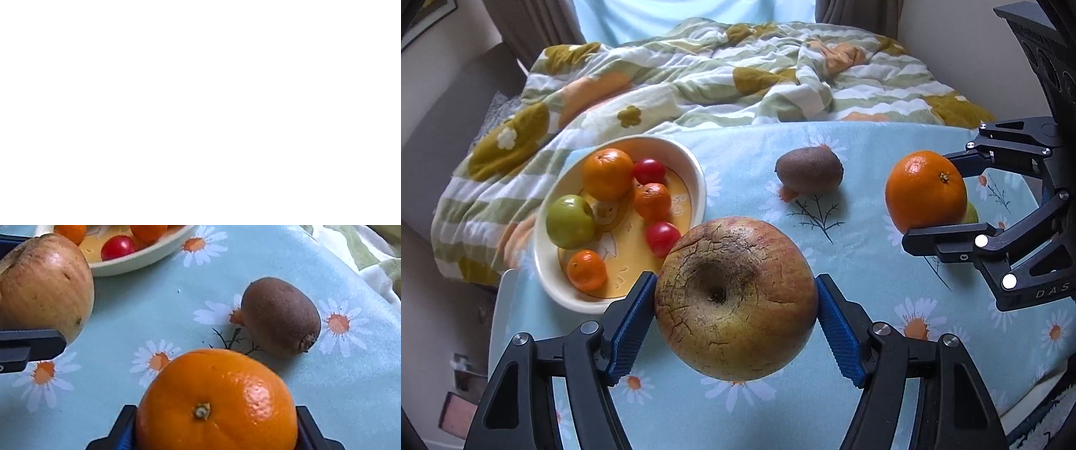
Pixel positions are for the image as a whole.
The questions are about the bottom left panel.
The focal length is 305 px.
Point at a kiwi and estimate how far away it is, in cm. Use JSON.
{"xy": [280, 316], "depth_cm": 19.6}
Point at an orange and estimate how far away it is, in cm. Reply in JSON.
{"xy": [216, 427], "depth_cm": 9.3}
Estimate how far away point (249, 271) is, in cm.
26.2
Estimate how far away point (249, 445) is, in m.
0.092
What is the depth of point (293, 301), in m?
0.198
